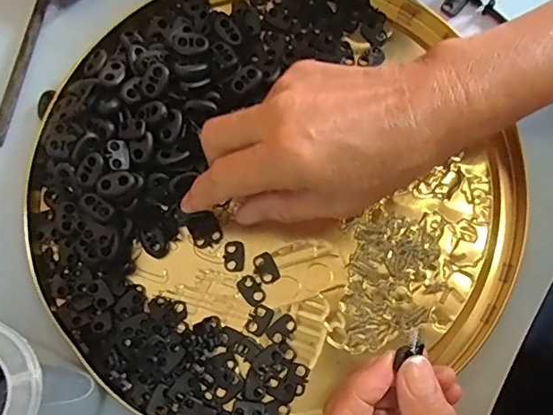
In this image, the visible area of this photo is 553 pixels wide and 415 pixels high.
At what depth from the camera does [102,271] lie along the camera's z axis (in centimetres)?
31.4

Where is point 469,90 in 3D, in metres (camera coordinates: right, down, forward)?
(0.092, -0.055, 0.243)

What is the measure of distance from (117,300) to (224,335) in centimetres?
6.7

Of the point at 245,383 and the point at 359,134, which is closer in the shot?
the point at 359,134

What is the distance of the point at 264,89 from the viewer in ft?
1.089

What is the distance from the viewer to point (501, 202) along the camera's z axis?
31.1cm

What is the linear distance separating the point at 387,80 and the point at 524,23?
0.070 meters

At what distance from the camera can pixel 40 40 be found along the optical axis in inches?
14.62

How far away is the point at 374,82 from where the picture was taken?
258mm

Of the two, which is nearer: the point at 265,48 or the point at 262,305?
the point at 262,305

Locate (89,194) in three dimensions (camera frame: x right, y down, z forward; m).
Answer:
(-0.111, -0.007, 0.314)

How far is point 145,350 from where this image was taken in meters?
0.298

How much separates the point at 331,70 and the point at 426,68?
0.049 m

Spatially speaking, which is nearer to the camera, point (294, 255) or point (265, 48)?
point (294, 255)

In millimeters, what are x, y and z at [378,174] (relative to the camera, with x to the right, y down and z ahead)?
(50, -16, 253)

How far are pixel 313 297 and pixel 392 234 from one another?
6.2 cm

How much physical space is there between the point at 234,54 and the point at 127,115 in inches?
3.01

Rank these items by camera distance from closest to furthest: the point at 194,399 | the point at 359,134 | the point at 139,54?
the point at 359,134 → the point at 194,399 → the point at 139,54

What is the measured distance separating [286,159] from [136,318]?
138 mm

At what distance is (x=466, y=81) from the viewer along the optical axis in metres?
0.245

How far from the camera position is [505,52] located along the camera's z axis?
245mm

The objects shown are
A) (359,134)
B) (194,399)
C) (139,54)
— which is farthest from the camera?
(139,54)

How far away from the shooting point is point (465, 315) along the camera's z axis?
11.86 inches
